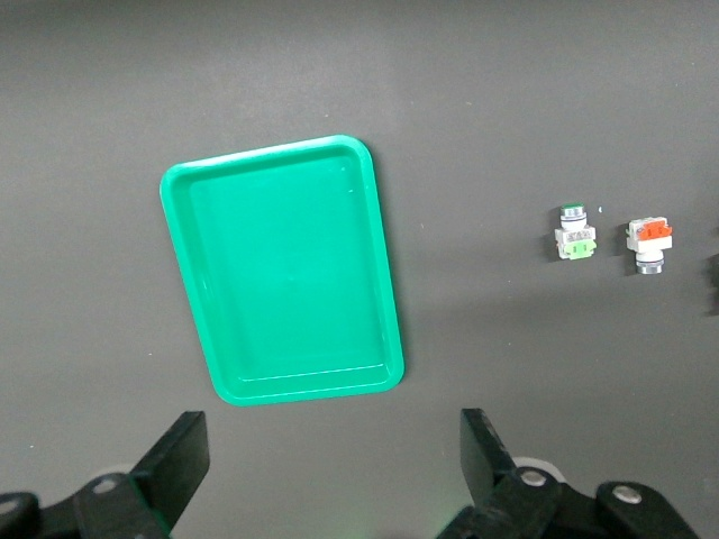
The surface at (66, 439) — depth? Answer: 67.4 cm
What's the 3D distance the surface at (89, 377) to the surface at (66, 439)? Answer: 12.3 cm
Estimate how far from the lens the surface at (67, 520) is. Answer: 10.0 cm
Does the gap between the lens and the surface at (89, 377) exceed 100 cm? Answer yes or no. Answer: no
